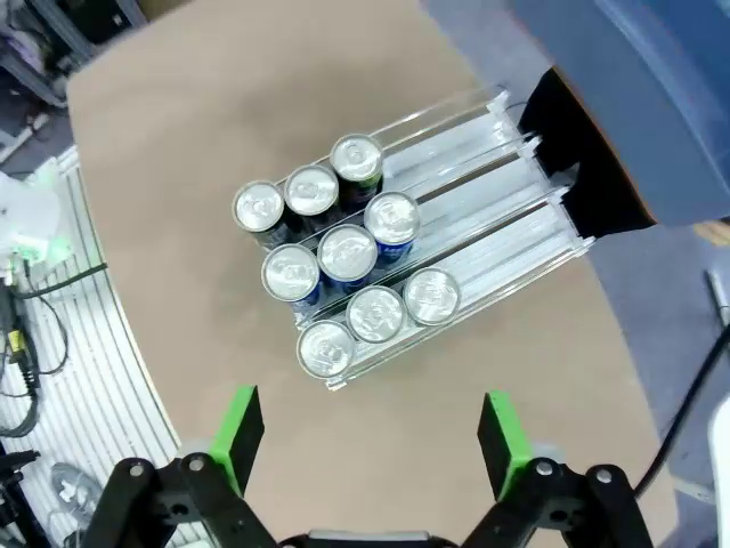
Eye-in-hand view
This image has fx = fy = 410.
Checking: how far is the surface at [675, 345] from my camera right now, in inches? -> Looks like 54.4 inches.
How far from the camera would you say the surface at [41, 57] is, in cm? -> Roughly 123.3 centimeters.
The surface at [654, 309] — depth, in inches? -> Approximately 55.1 inches.
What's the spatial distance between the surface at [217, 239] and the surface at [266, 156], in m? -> Approximately 0.127 meters.
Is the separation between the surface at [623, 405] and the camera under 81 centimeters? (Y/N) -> Y
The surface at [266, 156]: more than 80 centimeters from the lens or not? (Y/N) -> N
